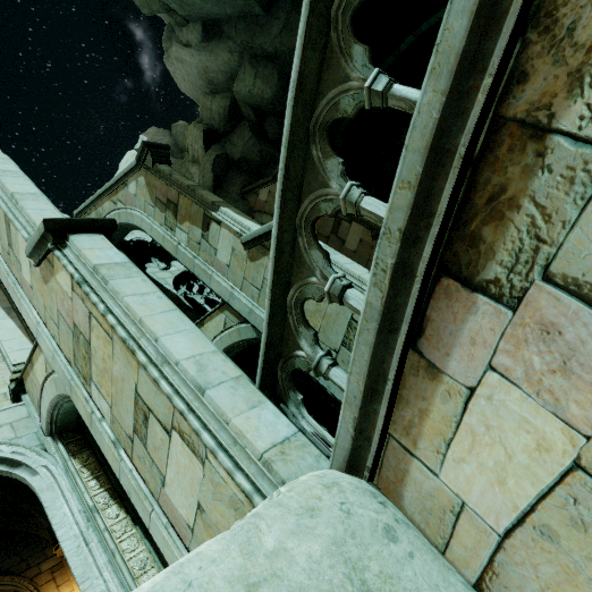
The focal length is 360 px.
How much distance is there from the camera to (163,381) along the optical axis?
3.57 metres

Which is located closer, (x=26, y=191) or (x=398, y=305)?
(x=398, y=305)

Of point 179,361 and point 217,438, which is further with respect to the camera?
point 179,361

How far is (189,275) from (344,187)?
52.1ft

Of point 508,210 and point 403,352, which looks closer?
point 508,210

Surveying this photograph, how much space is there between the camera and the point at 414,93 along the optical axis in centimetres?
225

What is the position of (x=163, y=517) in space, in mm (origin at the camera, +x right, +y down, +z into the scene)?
(-1545, 2621, 4223)

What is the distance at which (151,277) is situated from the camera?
1621cm

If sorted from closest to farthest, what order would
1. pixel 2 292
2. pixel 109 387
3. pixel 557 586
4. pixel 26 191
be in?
pixel 557 586
pixel 109 387
pixel 26 191
pixel 2 292

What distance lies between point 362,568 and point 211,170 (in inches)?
723

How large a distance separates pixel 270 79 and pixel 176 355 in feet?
48.1

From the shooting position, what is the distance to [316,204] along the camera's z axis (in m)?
2.96

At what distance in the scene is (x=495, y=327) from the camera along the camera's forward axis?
1.92 meters

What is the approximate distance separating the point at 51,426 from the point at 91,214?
10180 millimetres

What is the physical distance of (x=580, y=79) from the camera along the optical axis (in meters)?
1.55

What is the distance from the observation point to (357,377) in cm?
239

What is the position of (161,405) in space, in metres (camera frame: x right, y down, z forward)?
(-1.39, 1.15, 3.81)

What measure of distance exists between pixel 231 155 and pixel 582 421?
60.5 feet

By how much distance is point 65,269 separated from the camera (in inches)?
207

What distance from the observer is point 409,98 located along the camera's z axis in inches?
88.8

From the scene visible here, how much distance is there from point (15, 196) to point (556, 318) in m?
8.41

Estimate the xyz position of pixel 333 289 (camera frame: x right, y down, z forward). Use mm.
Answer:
(311, -42, 2887)

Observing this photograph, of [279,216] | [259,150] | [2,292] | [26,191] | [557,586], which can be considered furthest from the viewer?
[259,150]
